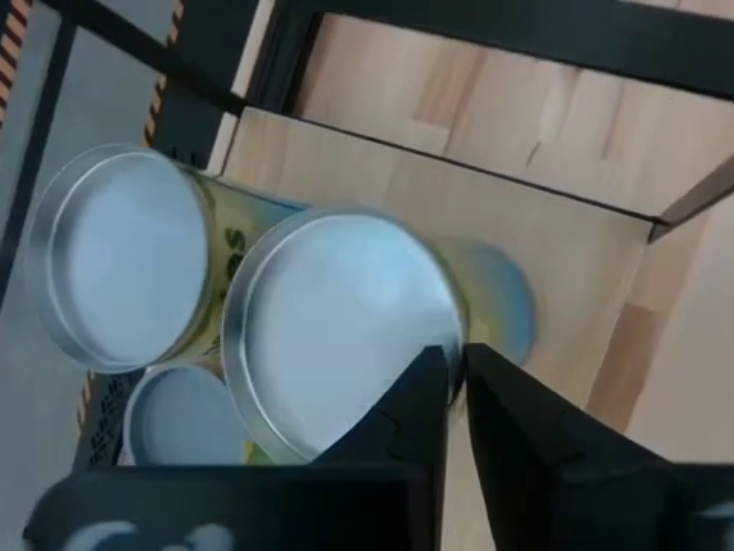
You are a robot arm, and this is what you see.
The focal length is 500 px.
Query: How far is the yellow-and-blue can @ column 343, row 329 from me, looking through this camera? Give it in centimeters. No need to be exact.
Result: 12
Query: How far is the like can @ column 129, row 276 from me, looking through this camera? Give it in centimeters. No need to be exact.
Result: 14
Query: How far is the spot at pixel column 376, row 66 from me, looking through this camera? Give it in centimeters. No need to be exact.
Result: 27
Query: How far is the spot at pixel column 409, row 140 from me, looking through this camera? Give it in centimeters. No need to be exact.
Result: 27
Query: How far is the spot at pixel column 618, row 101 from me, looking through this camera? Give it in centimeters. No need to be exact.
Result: 23
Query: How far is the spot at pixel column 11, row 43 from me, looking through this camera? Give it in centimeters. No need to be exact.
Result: 165
